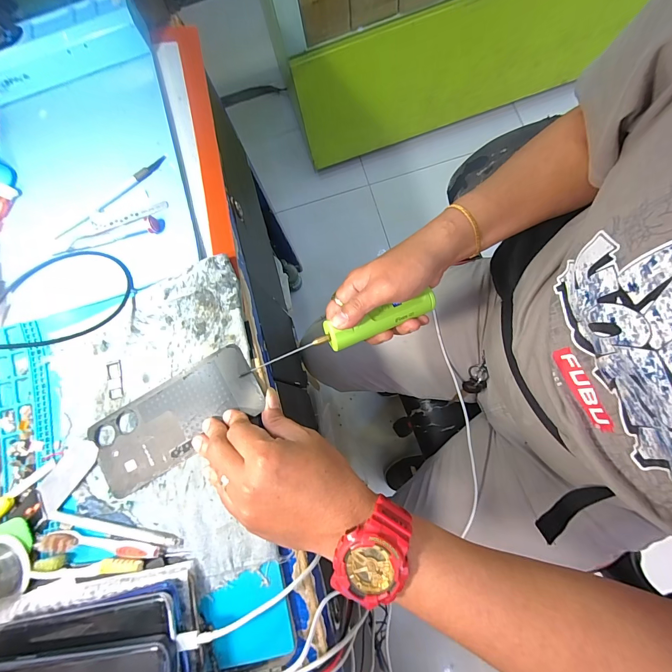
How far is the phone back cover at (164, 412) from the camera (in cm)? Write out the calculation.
Opposite edges: (100, 468), (255, 376)
True size across the view ≈ 17.3 cm
Size in the image = √((255 - 100)² + (468 - 376)²) = 180 px
Focal length ≈ 330 px
Distance from the camera = focal length × true size / size in the image = 330 × 17.3 / 180 = 31.7 cm
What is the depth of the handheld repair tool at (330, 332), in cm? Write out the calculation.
Opposite edges: (240, 376), (433, 293)
True size across the view ≈ 21.4 cm
Size in the image = √((433 - 240)² + (376 - 293)²) = 210 px
Distance from the camera = focal length × true size / size in the image = 330 × 21.4 / 210 = 33.6 cm
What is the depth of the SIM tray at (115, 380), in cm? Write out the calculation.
Opposite edges: (113, 361), (116, 399)
True size across the view ≈ 3.7 cm
Size in the image = √((116 - 113)² + (399 - 361)²) = 38 px
Distance from the camera = focal length × true size / size in the image = 330 × 3.7 / 38 = 32.1 cm
